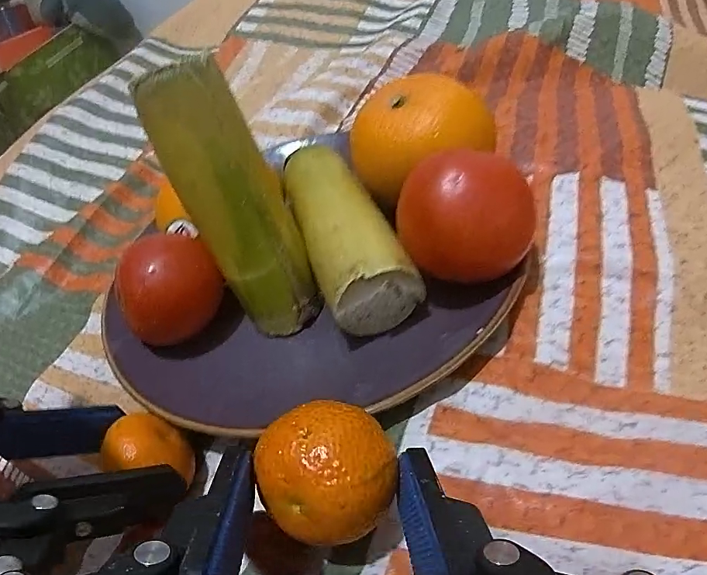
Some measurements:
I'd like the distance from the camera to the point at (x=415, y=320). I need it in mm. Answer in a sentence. It's 179 mm away.
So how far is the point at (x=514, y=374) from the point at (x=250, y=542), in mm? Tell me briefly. Just about 104 mm.
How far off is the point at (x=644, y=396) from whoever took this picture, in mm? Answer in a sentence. It's roughly 144 mm from the lens.
